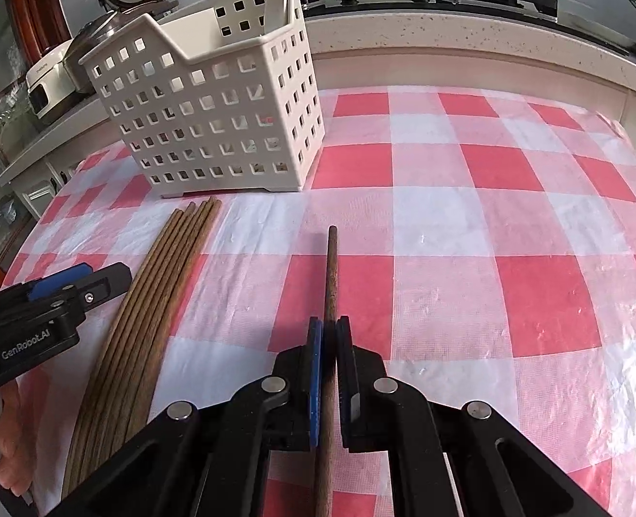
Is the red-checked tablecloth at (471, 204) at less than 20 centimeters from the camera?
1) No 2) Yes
2) Yes
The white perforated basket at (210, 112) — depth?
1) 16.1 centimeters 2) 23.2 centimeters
1) 16.1 centimeters
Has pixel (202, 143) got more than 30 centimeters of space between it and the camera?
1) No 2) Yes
1) No
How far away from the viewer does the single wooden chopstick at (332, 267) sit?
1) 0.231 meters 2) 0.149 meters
2) 0.149 meters
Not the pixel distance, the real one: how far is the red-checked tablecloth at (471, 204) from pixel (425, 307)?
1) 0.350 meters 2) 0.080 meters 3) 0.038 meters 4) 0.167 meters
2) 0.080 meters
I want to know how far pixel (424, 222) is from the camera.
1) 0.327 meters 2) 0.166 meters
2) 0.166 meters
